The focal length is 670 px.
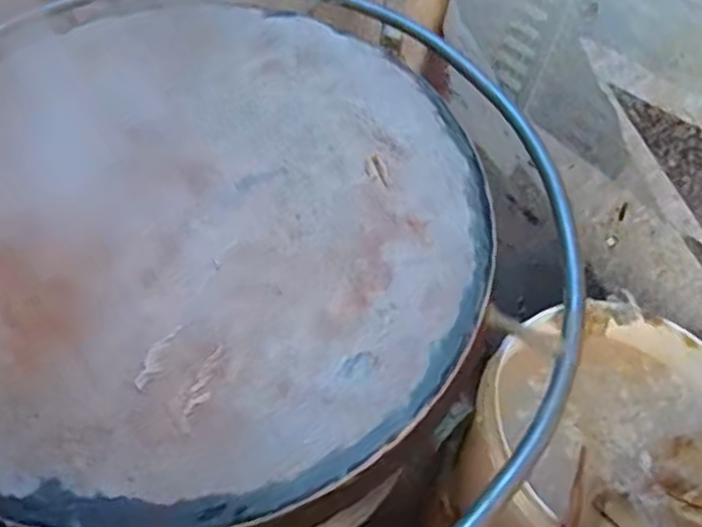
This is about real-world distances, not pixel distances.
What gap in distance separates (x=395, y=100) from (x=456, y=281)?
0.233 meters

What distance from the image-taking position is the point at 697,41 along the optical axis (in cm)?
77.2

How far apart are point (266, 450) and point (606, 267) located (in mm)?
673

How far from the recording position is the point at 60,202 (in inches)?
26.06

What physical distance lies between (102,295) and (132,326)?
0.148 feet

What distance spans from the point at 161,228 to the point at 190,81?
0.212 meters

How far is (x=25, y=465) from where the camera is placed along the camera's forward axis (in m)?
0.528

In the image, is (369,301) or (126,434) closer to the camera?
(126,434)

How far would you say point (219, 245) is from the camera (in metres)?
0.643

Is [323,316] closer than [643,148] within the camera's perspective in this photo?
Yes

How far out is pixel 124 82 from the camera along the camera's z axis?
0.749m

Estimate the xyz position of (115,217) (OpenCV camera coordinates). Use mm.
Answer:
(-237, -46, 649)

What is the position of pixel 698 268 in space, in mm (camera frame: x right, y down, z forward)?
(438, 3, 918)

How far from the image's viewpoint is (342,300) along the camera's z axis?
62.4 cm

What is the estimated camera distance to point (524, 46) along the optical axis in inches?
38.02

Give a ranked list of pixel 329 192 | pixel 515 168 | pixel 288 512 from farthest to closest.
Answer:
1. pixel 515 168
2. pixel 329 192
3. pixel 288 512

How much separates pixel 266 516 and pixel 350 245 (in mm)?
255

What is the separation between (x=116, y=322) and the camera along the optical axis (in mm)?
592

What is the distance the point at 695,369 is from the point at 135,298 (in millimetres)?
682

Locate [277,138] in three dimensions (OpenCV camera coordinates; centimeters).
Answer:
(-8.2, -13.6, 72.1)

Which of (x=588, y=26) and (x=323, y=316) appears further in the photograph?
(x=588, y=26)

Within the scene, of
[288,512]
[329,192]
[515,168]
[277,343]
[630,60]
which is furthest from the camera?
[515,168]

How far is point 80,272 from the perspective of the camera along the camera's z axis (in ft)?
2.022
